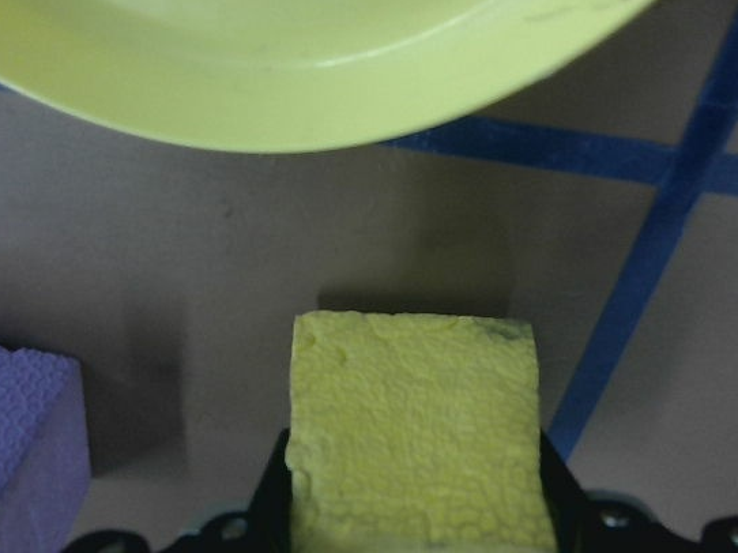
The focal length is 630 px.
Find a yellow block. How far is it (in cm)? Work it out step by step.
Position in the image: (411, 429)
Edges: (290, 431), (539, 431)
Apparent size = 539 - 290 = 249 px
Actual size: about 5.2 cm
Distance from the camera = focal length * actual size / apparent size = 630 * 5.2 / 249 = 13.2 cm
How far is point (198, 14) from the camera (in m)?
0.125
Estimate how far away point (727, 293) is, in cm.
15.9
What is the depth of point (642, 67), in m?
0.129
